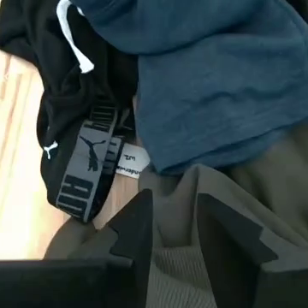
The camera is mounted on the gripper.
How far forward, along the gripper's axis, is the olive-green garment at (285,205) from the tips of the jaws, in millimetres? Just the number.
116
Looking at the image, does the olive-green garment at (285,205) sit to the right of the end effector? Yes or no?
Yes.
